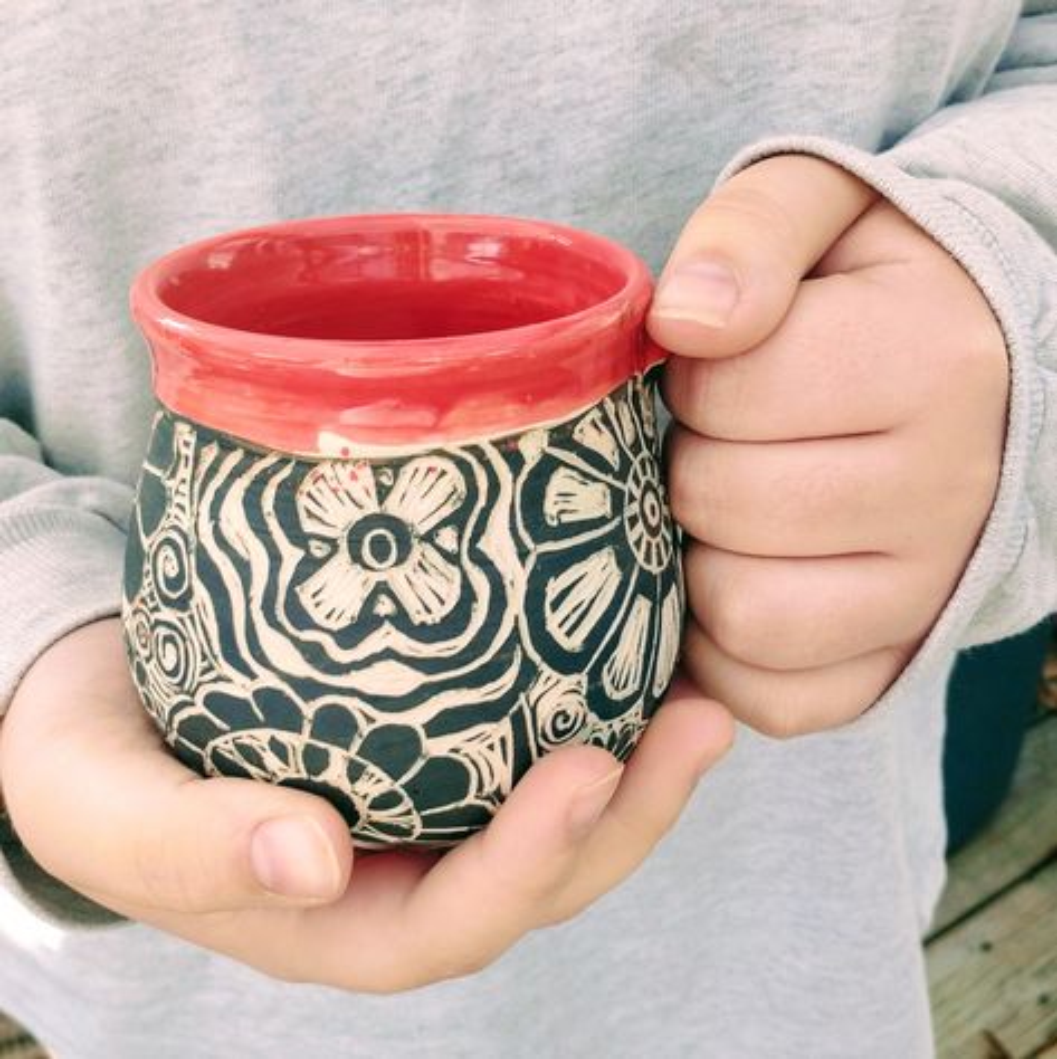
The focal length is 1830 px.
> What's the z-distance of pixel (34, 50) from the camera? Use cm.
36.0
> How far does the camera sit from the ceramic mug at (401, 510)? Use cm.
28.4
> How far into the scene is pixel (532, 713), counting from the camera? Use cm.
29.8
> What's the straight distance from the ceramic mug at (401, 510) over to pixel (34, 50)? Use cm.
14.1
> Give me the depth of pixel (691, 398). Use cm.
31.1
> Give me the depth of pixel (291, 532). Use cm.
28.6
> I'm wondering how far pixel (691, 398) is from pixel (291, 532). Use cm.
7.3
